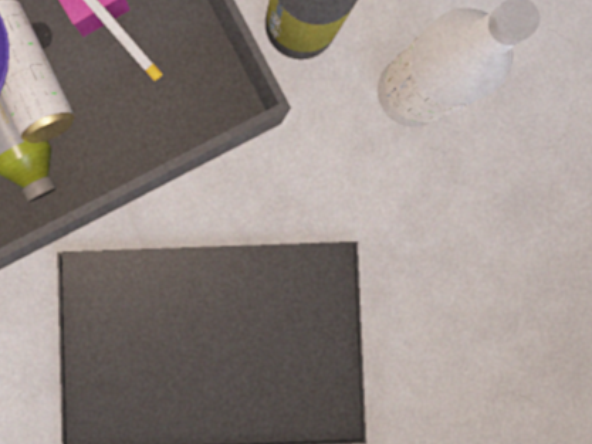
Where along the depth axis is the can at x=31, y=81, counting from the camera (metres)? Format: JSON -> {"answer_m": 0.728}
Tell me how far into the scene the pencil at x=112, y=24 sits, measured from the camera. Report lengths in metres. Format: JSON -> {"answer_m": 0.771}
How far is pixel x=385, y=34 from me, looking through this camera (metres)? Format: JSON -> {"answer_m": 0.858}
